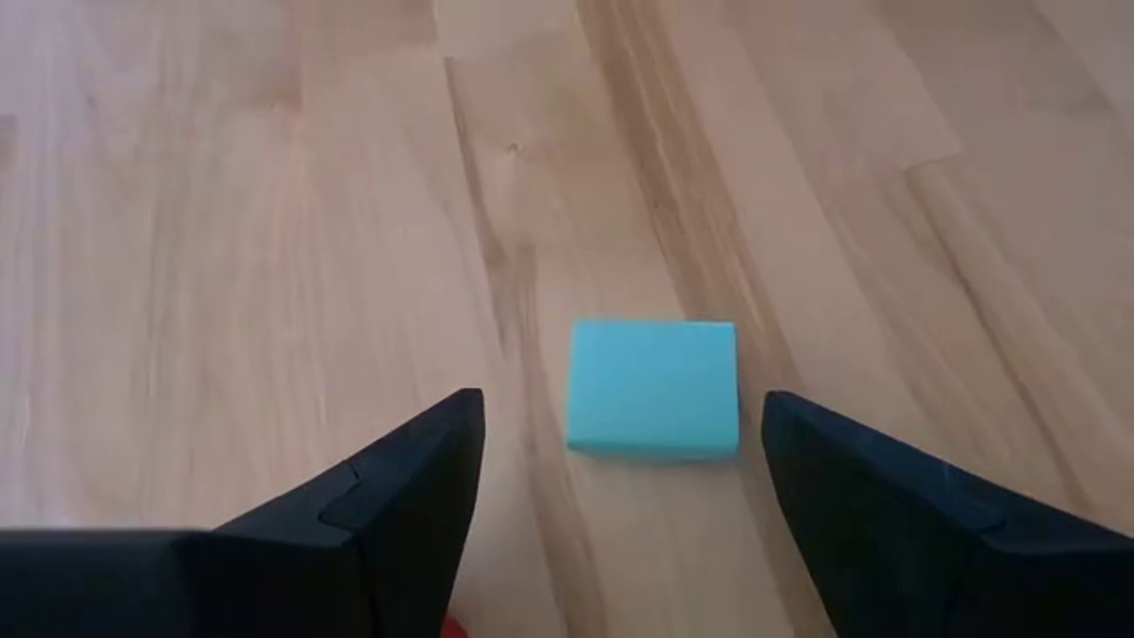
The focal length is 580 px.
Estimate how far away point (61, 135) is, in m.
0.18
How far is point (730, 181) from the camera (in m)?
0.16
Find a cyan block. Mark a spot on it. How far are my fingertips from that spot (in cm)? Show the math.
Where the fingertips would meet: at (625, 425), depth: about 11.0 cm
Cyan block: at (654, 385), depth: about 12.3 cm
Ahead = object depth - fingertip depth = 12.3 - 11.0 = 1.3 cm
Right of the fingertips: about 0.8 cm
Down from the fingertips: about -0.6 cm
Total distance = sqrt(ahead^2 + right^2 + down^2) = sqrt(1.3^2 + 0.8^2 + (-0.6)^2) = 1.6 cm
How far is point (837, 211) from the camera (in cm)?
15.8
